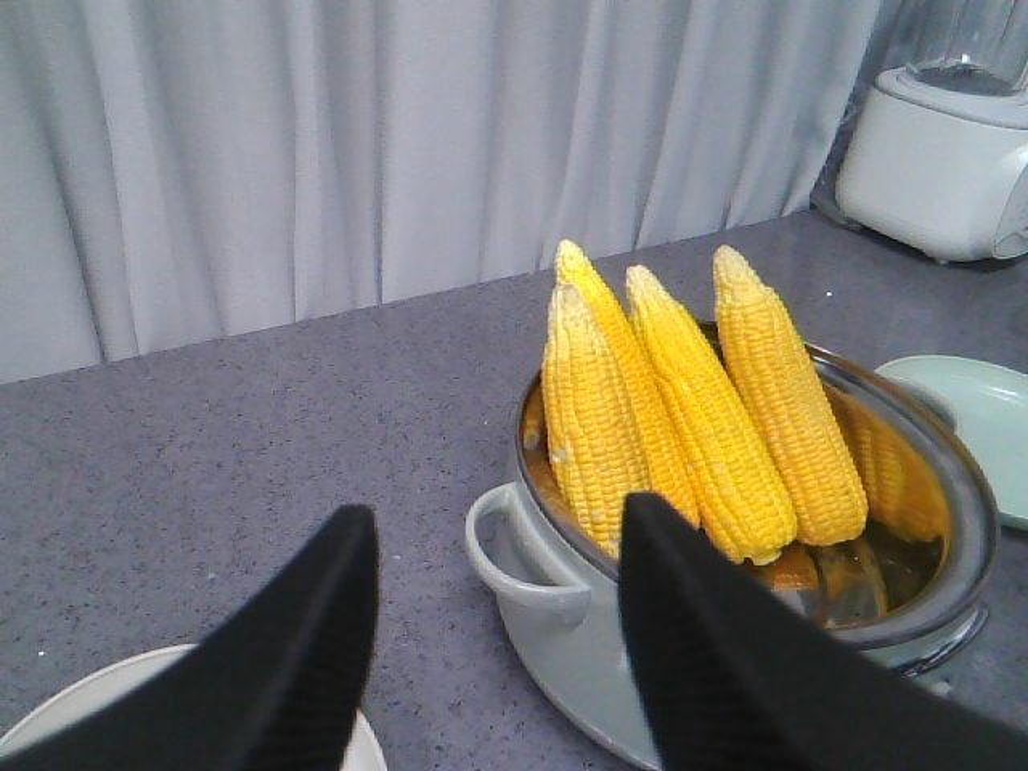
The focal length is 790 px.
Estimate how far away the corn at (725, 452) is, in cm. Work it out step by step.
True size: about 16.1 cm
Edges: (672, 297), (763, 563)
Apparent size = sqrt((763 - 672)^2 + (563 - 297)^2) = 281 px
Distance from the camera = focal length * true size / apparent size = 790 * 16.1 / 281 = 45.3 cm
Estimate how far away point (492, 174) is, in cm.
76.7
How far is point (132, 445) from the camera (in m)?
0.594
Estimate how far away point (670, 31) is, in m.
0.774
